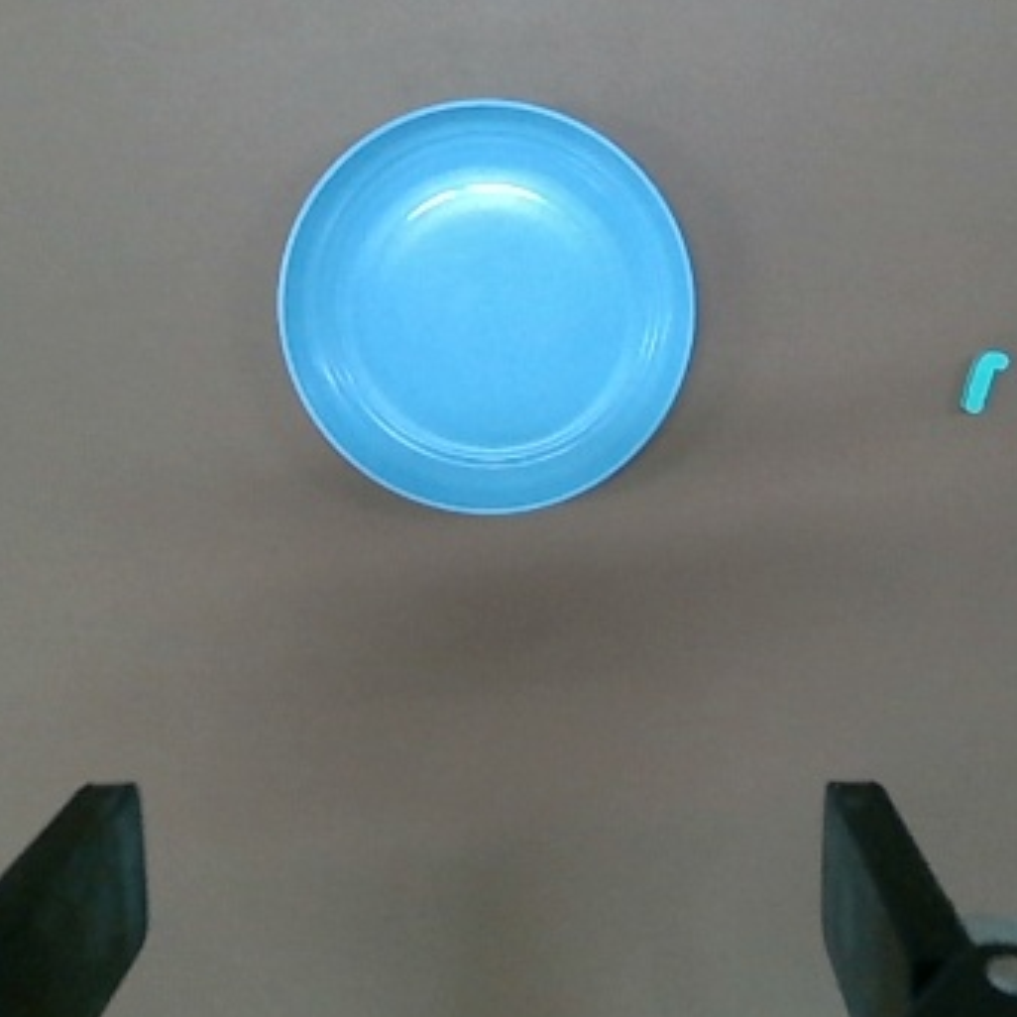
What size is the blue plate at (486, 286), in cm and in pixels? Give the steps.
Physical size: about 19.6 cm
Edges: (281, 307), (694, 307)
Apparent size = 694 - 281 = 413 px
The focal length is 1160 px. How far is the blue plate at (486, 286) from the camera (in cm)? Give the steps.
Distance from the camera = focal length * physical size / apparent size = 1160 * 19.6 / 413 = 55.1 cm
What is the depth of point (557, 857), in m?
0.617
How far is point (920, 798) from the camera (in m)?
0.613
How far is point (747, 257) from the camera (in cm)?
56.7
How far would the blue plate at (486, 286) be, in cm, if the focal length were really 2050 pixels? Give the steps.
Distance from the camera = focal length * physical size / apparent size = 2050 * 19.6 / 413 = 97.3 cm
